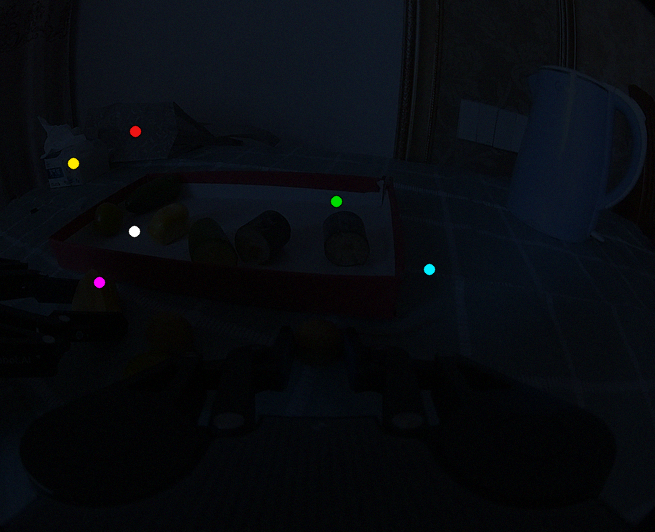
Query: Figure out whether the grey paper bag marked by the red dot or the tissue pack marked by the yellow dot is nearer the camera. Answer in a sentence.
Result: When the tissue pack marked by the yellow dot and the grey paper bag marked by the red dot are compared by distance to the camera, the closer is the tissue pack.
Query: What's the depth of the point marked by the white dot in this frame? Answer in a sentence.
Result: In this image, the depth of the point marked by the white dot is roughly 28 cm.
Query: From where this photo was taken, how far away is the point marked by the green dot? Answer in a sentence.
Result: The distance from the camera to the point marked by the green dot is 34 cm.
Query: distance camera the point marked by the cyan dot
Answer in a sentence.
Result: Relative to the camera, the point marked by the cyan dot sits at a depth of 25 cm.
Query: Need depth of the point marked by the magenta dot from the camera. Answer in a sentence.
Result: The z-distance from the camera to the point marked by the magenta dot is 17 cm.
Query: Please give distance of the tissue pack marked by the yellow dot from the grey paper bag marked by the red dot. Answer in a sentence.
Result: The straight-line distance between the tissue pack marked by the yellow dot and the grey paper bag marked by the red dot is 15 cm.
